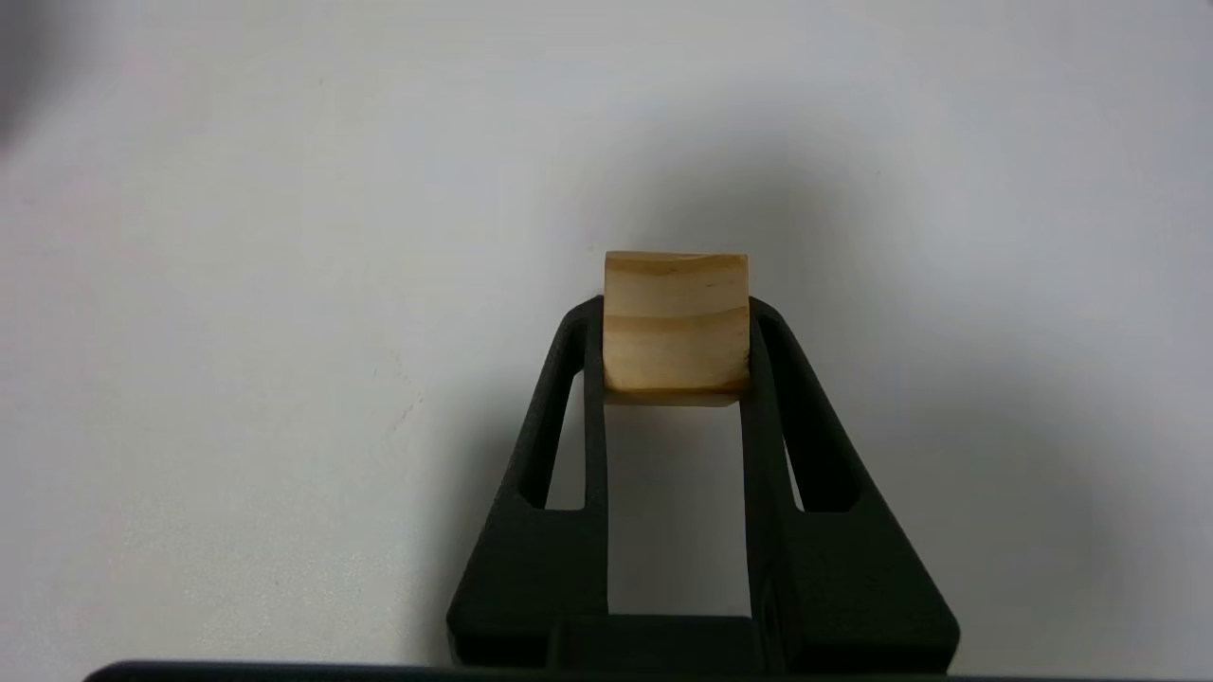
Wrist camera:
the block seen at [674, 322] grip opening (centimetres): 2.8
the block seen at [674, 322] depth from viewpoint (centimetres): 11.9
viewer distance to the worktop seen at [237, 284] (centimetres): 14.6
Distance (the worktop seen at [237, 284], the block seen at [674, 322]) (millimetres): 105
